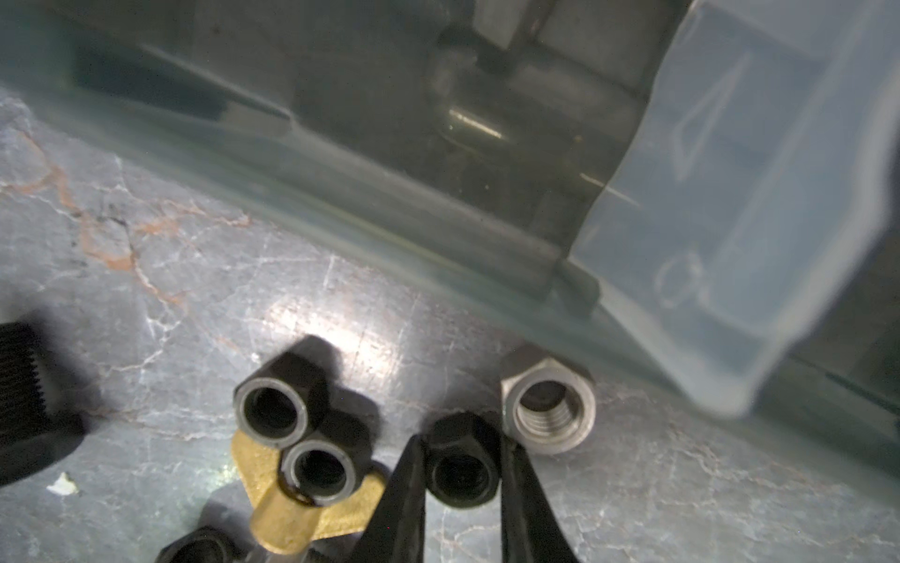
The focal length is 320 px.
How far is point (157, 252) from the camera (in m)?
0.089
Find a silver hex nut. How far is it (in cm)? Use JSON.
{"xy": [549, 413], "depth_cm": 9.0}
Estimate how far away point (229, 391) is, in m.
0.098
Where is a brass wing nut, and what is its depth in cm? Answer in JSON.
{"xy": [292, 522], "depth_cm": 8.8}
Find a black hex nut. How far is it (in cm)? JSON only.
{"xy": [463, 471], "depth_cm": 9.4}
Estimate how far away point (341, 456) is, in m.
0.088
